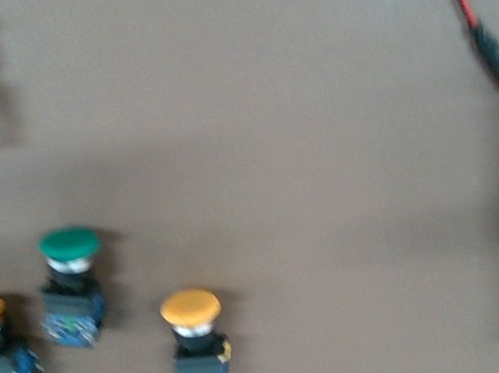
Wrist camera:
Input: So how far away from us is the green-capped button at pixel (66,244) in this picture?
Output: 33.4 centimeters.
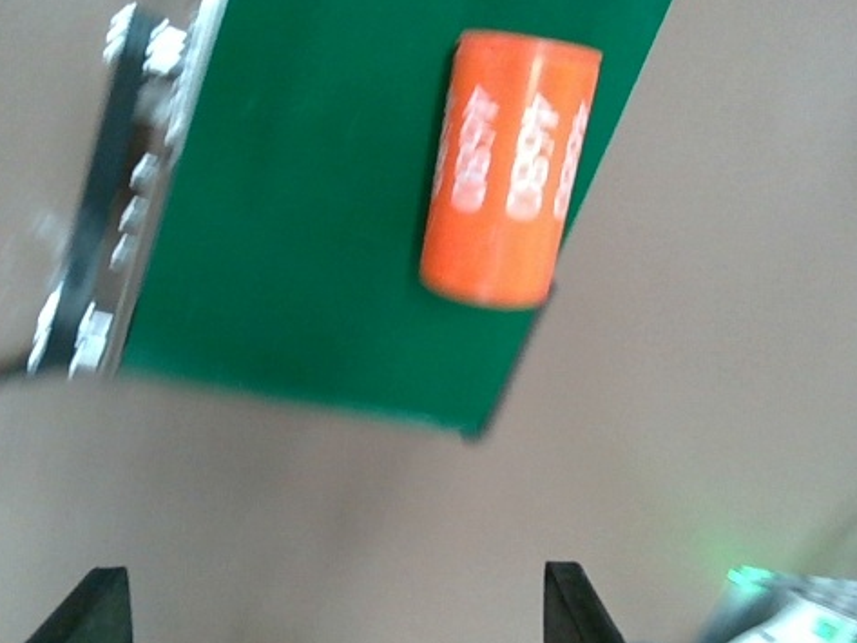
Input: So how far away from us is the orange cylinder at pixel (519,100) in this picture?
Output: 22.5 centimeters.
